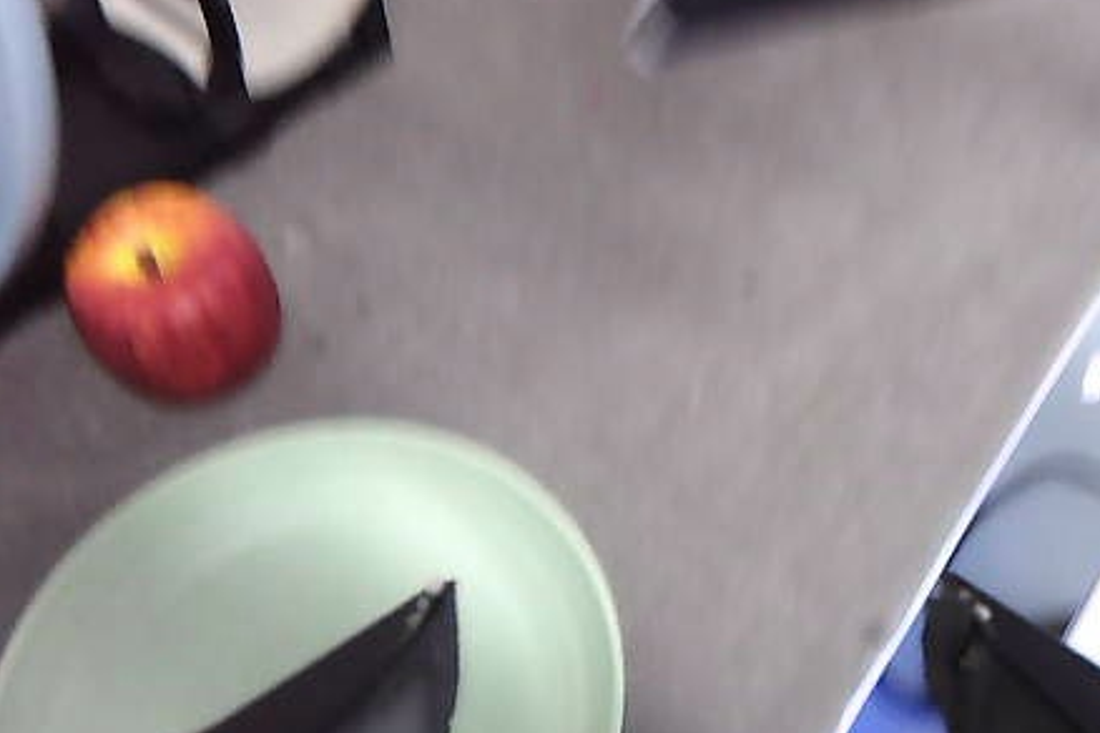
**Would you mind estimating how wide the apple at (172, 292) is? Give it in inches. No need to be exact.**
I'd estimate 3 in.

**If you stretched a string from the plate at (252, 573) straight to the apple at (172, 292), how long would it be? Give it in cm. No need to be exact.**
Around 10 cm, point to point.

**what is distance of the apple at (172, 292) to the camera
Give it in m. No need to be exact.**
0.41 m from the camera.

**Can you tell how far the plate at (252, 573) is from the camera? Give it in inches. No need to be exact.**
Roughly 16 in from the viewpoint.

